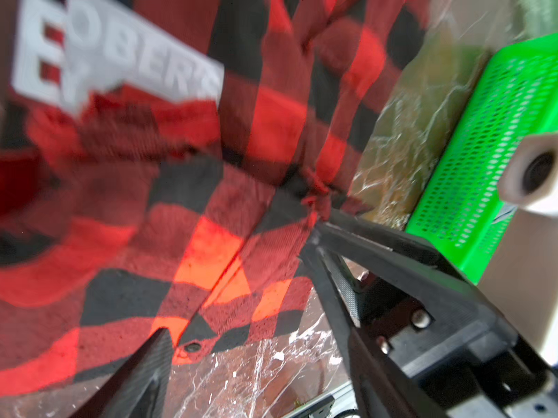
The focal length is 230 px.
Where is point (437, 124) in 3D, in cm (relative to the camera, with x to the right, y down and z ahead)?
(22.5, -11.4, 35.7)

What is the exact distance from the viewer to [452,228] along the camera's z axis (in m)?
0.357

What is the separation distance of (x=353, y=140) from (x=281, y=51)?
12.1 centimetres

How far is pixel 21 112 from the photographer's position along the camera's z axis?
97 mm

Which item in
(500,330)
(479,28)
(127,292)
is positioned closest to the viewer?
(500,330)

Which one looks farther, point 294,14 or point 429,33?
point 429,33

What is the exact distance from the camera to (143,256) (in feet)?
0.356

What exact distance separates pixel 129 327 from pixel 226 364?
16.7 cm

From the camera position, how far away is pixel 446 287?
100 millimetres

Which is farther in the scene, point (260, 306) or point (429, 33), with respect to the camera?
point (429, 33)

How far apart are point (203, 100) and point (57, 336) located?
13.5cm

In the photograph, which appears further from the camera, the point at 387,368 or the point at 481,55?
the point at 481,55

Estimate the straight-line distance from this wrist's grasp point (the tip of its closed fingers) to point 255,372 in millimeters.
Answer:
261

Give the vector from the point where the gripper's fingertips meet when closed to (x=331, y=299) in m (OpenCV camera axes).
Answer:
(0.035, -0.007, 0.030)

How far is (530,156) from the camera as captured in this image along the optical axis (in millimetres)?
127

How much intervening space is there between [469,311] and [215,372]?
255 millimetres

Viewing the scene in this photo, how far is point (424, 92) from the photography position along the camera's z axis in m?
0.306

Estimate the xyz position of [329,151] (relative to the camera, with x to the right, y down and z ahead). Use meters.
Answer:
(0.045, -0.050, 0.221)

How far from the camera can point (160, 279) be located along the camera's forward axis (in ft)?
0.403

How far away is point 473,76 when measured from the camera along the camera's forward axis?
0.368 metres

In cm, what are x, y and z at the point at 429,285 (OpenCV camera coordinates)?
(6.1, 2.9, 10.2)

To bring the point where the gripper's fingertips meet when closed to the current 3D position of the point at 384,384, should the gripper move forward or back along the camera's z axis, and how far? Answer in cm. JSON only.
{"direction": "back", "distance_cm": 2.4}

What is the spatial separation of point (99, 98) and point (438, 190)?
0.435 m

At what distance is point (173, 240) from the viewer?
0.112 metres

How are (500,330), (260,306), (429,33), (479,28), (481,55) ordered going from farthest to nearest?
(481,55) > (479,28) > (429,33) > (260,306) > (500,330)

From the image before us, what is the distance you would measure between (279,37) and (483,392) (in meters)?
0.184

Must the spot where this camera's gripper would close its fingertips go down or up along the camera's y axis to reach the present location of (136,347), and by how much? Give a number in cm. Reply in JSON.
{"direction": "down", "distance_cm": 3.3}
